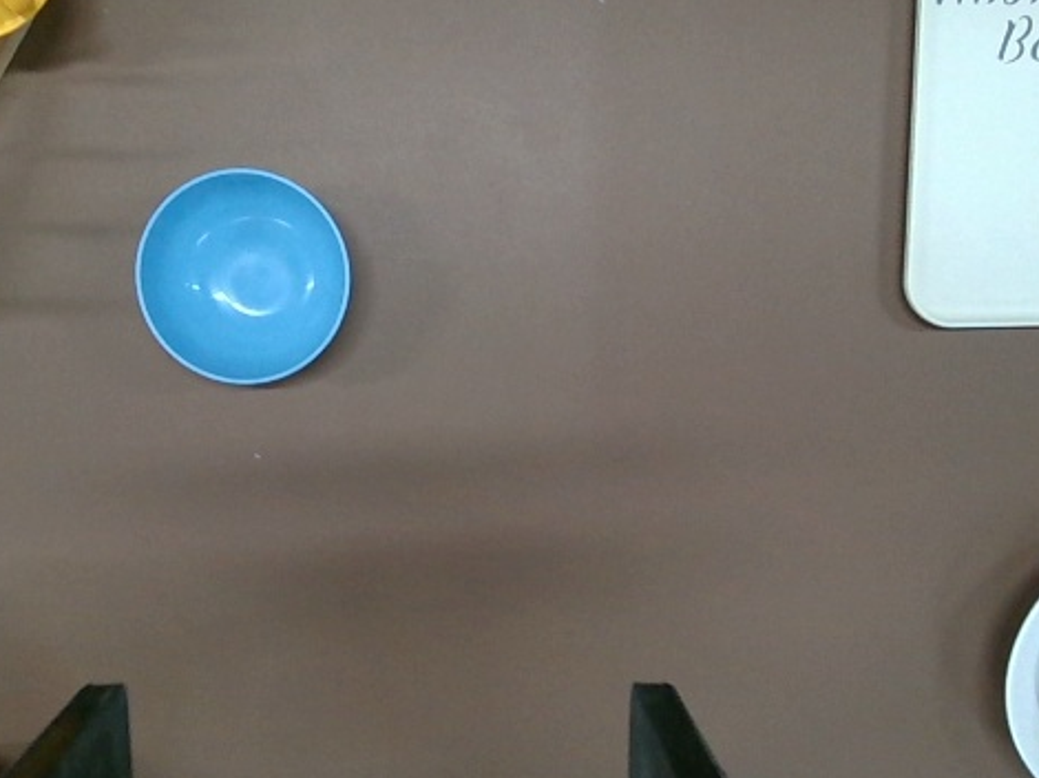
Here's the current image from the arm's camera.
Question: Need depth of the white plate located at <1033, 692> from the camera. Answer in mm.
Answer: 609 millimetres

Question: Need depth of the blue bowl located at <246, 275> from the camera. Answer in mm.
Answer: 573 millimetres

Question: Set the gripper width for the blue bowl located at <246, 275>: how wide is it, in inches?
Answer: 5 inches

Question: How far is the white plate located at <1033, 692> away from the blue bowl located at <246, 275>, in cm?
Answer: 63 centimetres

